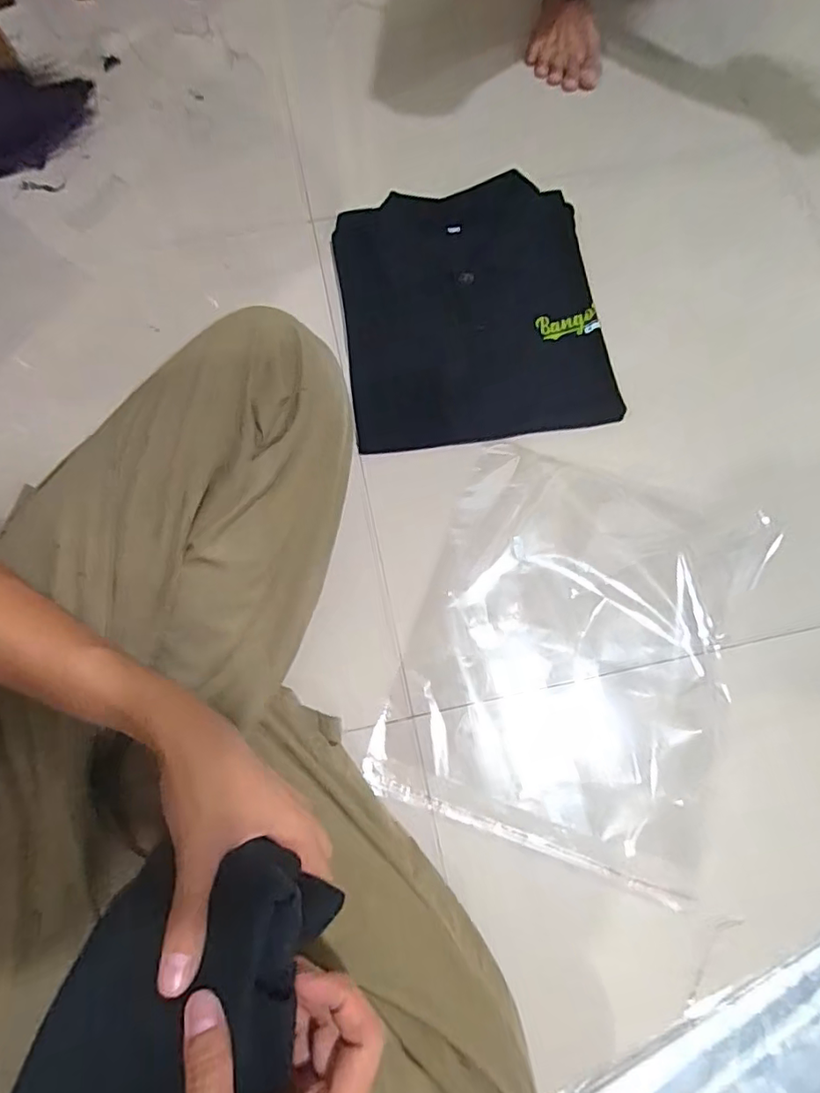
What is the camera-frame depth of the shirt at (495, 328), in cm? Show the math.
Edge pixels: (346, 334), (594, 301)
True span across the view: about 28.5 cm
Apparent span = sqrt((594 - 346)^2 + (334 - 301)^2) = 250 px
Focal length: about 570 px
Distance = focal length * true span / apparent span = 570 * 28.5 / 250 = 65.0 cm
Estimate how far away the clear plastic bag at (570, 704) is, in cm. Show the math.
Edge pixels: (622, 480), (523, 847)
True span across the view: about 35.0 cm
Apparent span = sqrt((622 - 523)^2 + (847 - 480)^2) = 380 px
Distance = focal length * true span / apparent span = 570 * 35.0 / 380 = 52.5 cm
